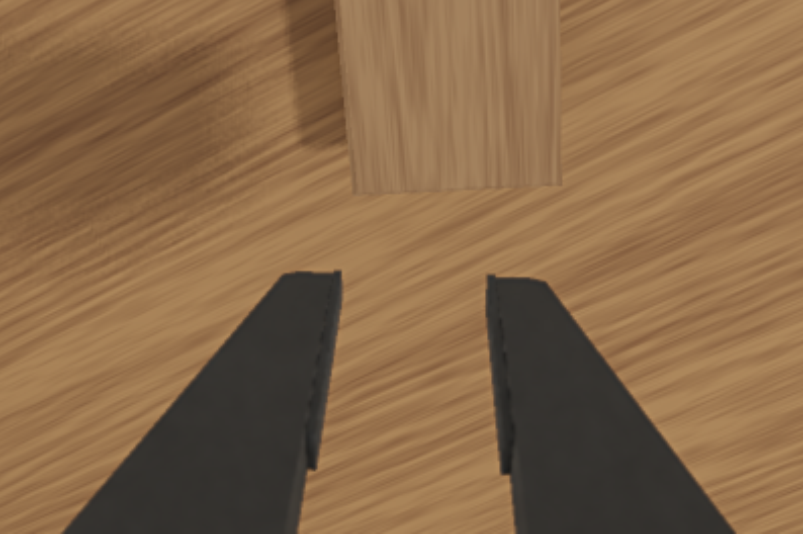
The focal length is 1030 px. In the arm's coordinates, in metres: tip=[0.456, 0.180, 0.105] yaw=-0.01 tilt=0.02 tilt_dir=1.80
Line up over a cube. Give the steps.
Cube: pixel (452, 67)
Where the gripper would land: (424, 26)
Offset right in the image ≈ 0.006 m
Offset up in the image ≈ -0.009 m
Image right, in the arm's axes = (cos(yaw), sin(yaw)) = (cos(-0.01), sin(-0.01)) = (1.000, -0.010)
Image up, in the arm's axes = (-sin(yaw), cos(yaw)) = (0.010, 1.000)
Move = offset right × image right + offset up × image up = 0.006 × (1.000, -0.010) + (-0.009) × (0.010, 1.000) = (0.006, -0.009) m
Goal = tip + move = (0.456, 0.180) + (0.006, -0.009) = (0.462, 0.171) m
Distance to move = √(0.006² + (-0.009)²) = 0.011 m
Lined up before the move (within 0.02 m)? 0.011 < 0.02, so yes
